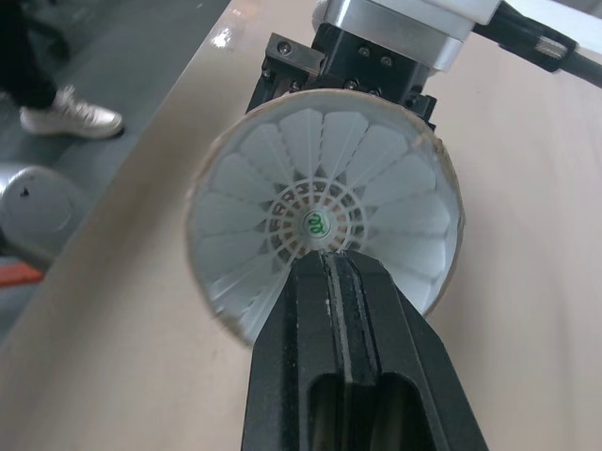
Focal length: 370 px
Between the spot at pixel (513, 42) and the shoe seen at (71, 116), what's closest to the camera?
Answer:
The spot at pixel (513, 42)
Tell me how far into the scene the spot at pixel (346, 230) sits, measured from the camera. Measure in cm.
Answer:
12cm
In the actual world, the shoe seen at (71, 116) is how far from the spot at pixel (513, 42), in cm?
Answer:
137cm
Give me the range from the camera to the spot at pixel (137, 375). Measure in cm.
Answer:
17cm
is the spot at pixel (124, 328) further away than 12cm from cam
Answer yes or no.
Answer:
Yes
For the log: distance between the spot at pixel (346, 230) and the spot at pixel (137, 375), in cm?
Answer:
12cm
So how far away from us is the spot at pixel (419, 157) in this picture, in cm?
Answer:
10cm
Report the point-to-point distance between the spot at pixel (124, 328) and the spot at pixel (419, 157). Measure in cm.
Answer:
15cm
